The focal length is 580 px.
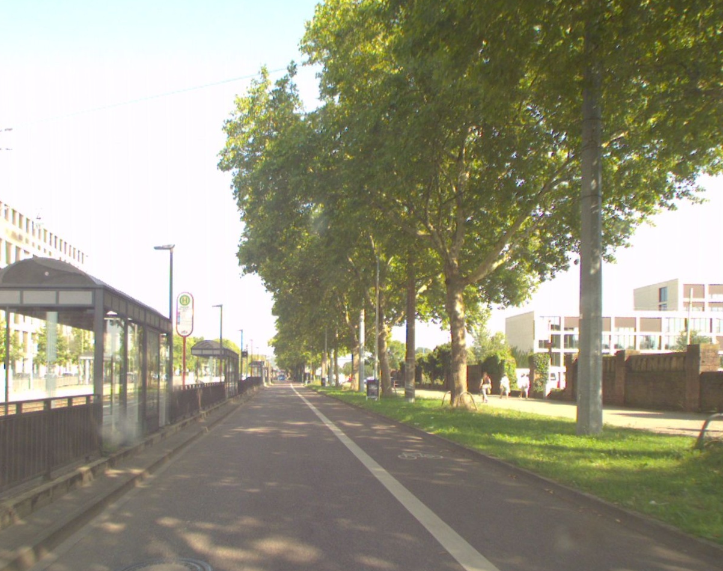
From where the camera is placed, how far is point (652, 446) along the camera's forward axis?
11606 millimetres

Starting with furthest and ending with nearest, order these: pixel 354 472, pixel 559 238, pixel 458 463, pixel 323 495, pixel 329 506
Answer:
pixel 559 238
pixel 458 463
pixel 354 472
pixel 323 495
pixel 329 506

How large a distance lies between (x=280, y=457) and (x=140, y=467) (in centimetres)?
280

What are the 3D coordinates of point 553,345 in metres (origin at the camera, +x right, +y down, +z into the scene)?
(11.33, 3.77, 37.41)

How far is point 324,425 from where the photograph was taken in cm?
1721

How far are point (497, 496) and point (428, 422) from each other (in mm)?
8567

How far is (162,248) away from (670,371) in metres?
21.0

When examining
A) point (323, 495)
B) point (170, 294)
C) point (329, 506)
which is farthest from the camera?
point (170, 294)

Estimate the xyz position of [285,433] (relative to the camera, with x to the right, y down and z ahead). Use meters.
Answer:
(-2.07, 3.85, 15.02)

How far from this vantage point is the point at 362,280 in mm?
38095

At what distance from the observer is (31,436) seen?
5.64 metres

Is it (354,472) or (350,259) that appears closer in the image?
(354,472)

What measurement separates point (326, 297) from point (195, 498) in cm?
4242

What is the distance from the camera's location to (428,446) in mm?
12314

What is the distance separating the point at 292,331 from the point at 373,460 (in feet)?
187

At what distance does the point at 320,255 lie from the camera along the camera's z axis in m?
38.6

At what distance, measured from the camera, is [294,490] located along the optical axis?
7313 millimetres

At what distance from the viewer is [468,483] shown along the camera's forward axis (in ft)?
26.0

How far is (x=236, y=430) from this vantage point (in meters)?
16.1

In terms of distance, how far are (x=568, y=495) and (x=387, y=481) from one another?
2.25 meters

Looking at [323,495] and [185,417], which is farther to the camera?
[185,417]

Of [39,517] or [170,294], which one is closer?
[39,517]

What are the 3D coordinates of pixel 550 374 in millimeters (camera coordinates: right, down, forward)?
(11188, 5504, 37271)
